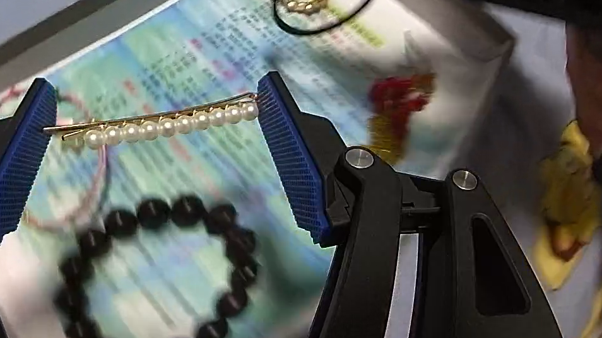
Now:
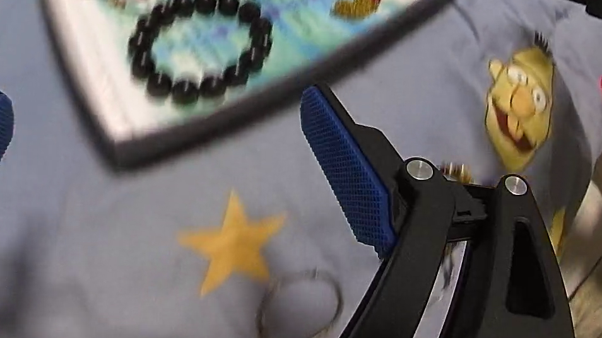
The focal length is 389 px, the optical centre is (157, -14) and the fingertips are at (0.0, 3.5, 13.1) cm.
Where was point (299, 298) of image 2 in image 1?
out of view
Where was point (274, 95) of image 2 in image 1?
out of view
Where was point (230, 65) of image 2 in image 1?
[203, 322]
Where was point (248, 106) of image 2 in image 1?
out of view
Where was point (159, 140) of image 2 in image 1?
out of view
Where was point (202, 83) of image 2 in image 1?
out of view
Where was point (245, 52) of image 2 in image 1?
[222, 296]
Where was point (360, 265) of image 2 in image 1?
out of view
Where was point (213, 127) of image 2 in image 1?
out of view
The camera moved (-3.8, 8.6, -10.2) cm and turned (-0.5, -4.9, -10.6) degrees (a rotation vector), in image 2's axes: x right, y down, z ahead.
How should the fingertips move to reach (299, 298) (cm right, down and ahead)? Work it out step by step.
Match in image 1: out of view, so can't triangulate
Depth ≈ 13.3 cm
Right of the camera ≈ 6.8 cm
Down from the camera ≈ 15.0 cm
Offset = (right, down, depth) − fingertips = (6.8, 15.0, 13.3) − (0.0, 3.5, 13.1) = (6.8, 11.5, 0.2) cm
Between the fingers? no
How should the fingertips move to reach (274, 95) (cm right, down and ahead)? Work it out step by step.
Match in image 1: out of view, so can't triangulate
Depth ≈ 19.0 cm
Right of the camera ≈ 6.1 cm
Down from the camera ≈ 5.6 cm
Offset = (right, down, depth) − fingertips = (6.1, 5.6, 19.0) − (0.0, 3.5, 13.1) = (6.1, 2.1, 5.9) cm
Between the fingers? no
